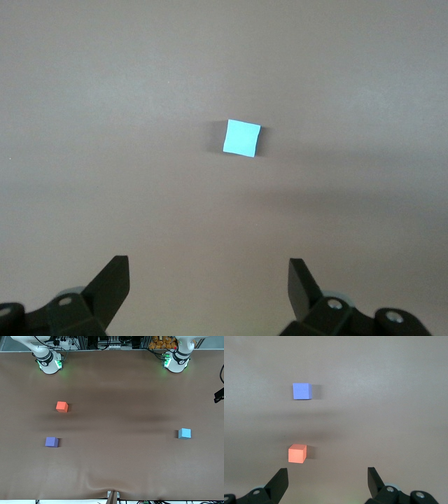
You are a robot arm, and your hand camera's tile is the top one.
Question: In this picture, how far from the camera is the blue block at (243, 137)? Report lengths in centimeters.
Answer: Around 49.9 cm.

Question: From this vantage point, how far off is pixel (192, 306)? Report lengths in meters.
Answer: Around 0.632 m.

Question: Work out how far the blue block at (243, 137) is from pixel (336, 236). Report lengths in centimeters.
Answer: Around 30.6 cm.

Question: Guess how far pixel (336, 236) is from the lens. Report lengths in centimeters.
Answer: Around 58.8 cm.

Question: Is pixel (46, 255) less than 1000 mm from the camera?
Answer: Yes.

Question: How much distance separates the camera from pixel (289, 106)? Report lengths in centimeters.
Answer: Around 54.4 cm.

